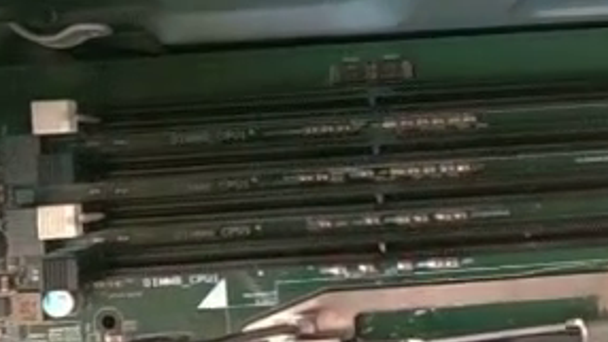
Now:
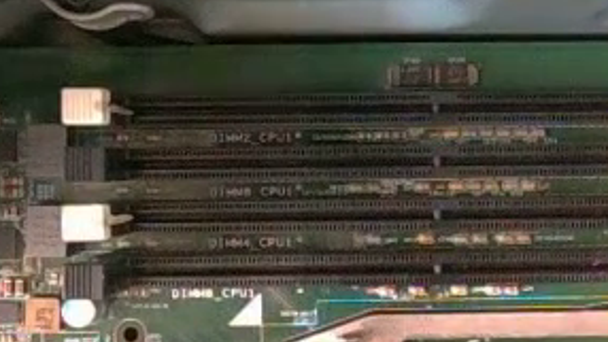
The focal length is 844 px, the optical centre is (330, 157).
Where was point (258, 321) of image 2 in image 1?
[223, 304]
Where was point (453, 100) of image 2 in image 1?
[389, 94]
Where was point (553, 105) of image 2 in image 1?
[481, 93]
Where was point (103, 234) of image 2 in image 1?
[76, 231]
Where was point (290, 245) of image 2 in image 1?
[249, 232]
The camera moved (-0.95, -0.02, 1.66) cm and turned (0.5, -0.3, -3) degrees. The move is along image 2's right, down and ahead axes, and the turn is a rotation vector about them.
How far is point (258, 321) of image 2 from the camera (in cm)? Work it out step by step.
Match in image 1: (223, 304)
Lens distortion: small
Corrected for the turn = (223, 304) rotated by (-0.5, 0.3, 3) degrees = (220, 306)
Parallax in x = 220 - 258 = -38 px
Pixels from centre = 220 - 330 = -110 px
Depth = (focal length * move right - pixels from centre * move ahead) / parallax = (844 * (-0.95) - (-110) * 1.66) / (-38) = (-801.8 - (-182.6)) / (-38) = -619.2 / (-38) = 16.3 cm
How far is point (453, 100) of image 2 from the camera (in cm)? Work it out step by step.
Match in image 1: (389, 94)
Lens distortion: small
Corrected for the turn = (389, 94) rotated by (-0.5, 0.3, 3) degrees = (396, 105)
Parallax in x = 396 - 453 = -57 px
Pixels from centre = 396 - 330 = 66 px
Depth = (focal length * move right - pixels from centre * move ahead) / parallax = (844 * (-0.95) - 66 * 1.66) / (-57) = (-801.8 - 109.56) / (-57) = -911.36 / (-57) = 16.0 cm
